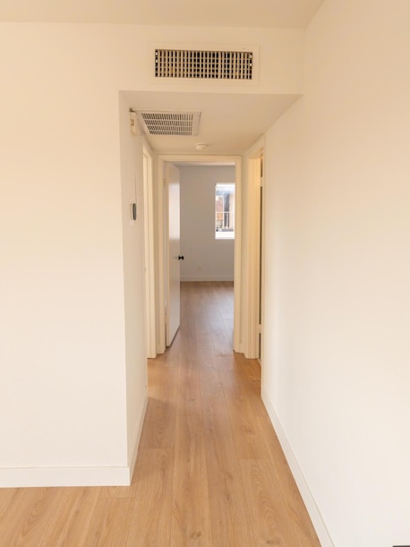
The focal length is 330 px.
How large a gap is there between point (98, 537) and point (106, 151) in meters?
1.83

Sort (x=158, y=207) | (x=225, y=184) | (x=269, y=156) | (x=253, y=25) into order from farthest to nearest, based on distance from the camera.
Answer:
(x=225, y=184)
(x=158, y=207)
(x=269, y=156)
(x=253, y=25)

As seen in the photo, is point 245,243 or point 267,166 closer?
point 267,166

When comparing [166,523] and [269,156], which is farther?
[269,156]

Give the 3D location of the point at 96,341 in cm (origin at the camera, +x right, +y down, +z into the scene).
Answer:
(-58, 35, 179)

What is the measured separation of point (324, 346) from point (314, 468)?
63cm

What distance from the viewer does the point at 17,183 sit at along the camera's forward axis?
5.29ft

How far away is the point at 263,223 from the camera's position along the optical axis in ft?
8.85

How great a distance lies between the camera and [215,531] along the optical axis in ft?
5.50

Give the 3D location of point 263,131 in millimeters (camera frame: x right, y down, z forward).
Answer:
(446, -1100, 2438)

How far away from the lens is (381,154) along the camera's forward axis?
100cm

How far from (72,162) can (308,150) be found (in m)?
1.19

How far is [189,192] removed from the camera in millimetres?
6739

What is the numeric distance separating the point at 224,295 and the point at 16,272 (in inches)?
180

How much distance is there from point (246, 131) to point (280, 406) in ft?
6.45

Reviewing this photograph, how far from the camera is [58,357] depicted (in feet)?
5.87

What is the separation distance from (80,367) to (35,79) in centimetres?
150

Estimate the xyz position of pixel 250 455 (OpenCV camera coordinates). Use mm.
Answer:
(276, 1110, 2167)

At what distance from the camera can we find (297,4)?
138 centimetres

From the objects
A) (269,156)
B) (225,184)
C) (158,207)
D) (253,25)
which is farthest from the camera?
(225,184)

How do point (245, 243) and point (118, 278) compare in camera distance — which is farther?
point (245, 243)

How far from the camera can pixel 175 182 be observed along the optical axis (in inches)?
147

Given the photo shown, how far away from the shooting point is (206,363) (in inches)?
134
